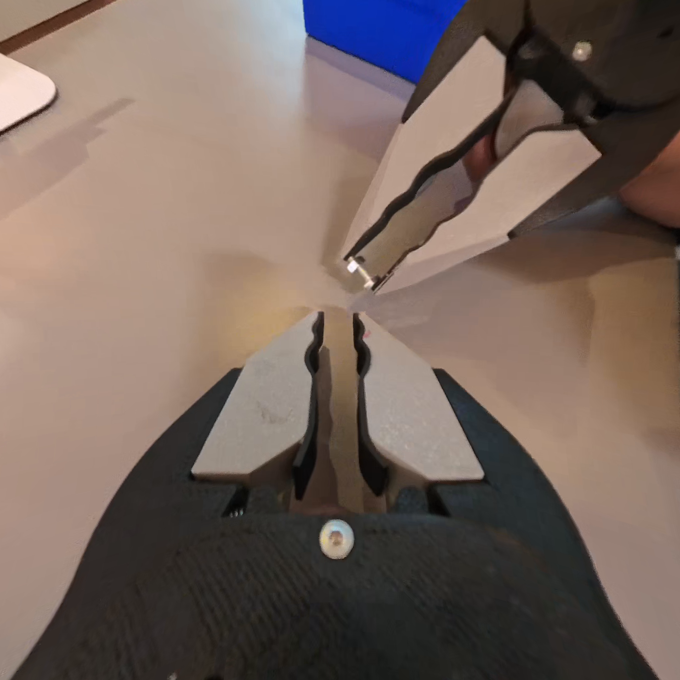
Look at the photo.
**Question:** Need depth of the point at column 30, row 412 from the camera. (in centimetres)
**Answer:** 14.2cm

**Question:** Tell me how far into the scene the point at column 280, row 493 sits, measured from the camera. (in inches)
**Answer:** 2.9in

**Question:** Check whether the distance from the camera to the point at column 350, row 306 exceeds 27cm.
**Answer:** No

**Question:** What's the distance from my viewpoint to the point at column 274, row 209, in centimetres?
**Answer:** 21.0cm

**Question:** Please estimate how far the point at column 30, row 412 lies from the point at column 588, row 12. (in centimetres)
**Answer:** 28.8cm

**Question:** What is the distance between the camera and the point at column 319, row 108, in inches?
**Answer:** 10.2in

